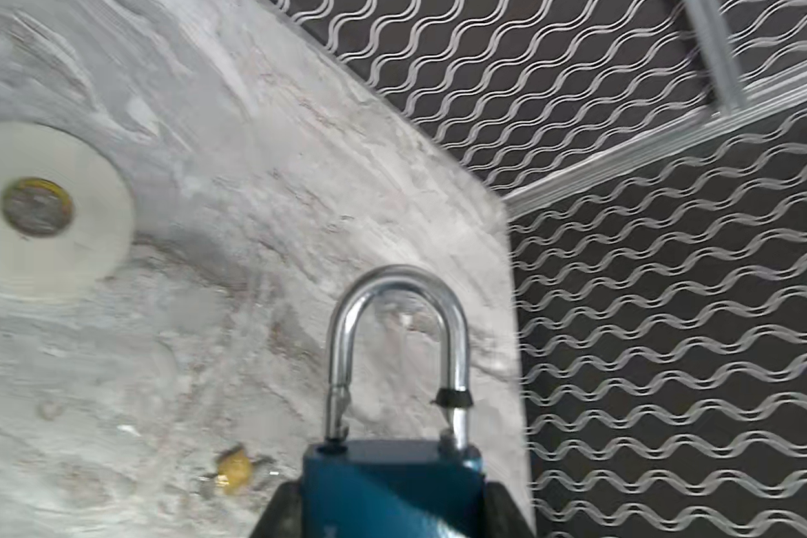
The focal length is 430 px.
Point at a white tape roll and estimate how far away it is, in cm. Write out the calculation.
Position in the image: (24, 207)
Opposite edges: (6, 294), (40, 125)
Span in pixels = sqrt((40 - 6)^2 + (294 - 125)^2) = 172 px
Actual span: about 11.6 cm
Distance = focal length * actual span / span in pixels = 430 * 11.6 / 172 = 29.0 cm
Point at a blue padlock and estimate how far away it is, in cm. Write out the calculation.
Position in the image: (390, 495)
Opposite edges: (303, 460), (481, 460)
Span in pixels = 481 - 303 = 178 px
Actual span: about 3.6 cm
Distance = focal length * actual span / span in pixels = 430 * 3.6 / 178 = 8.7 cm
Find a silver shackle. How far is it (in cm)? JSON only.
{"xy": [395, 277], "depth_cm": 9.7}
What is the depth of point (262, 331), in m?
0.413
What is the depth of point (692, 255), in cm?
66.4
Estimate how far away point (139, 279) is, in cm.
34.6
